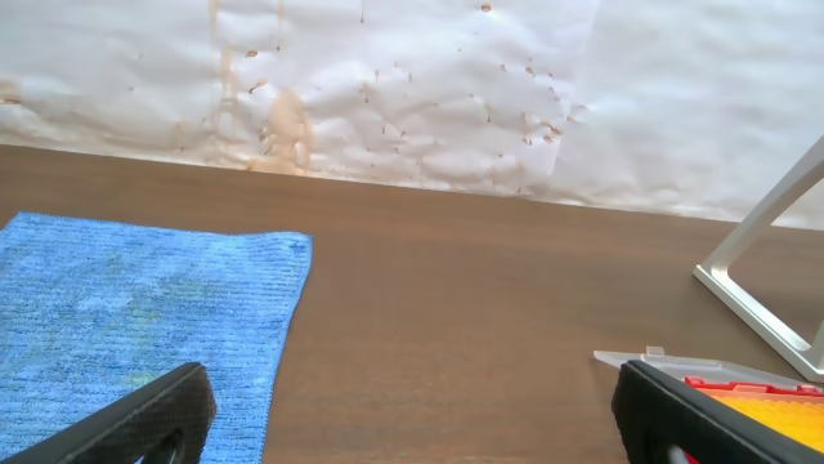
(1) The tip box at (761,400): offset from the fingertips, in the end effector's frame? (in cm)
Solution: Right: 21.5 centimetres; down: 13.3 centimetres; forward: 12.7 centimetres
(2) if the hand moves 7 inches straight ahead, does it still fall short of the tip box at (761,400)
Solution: Nope
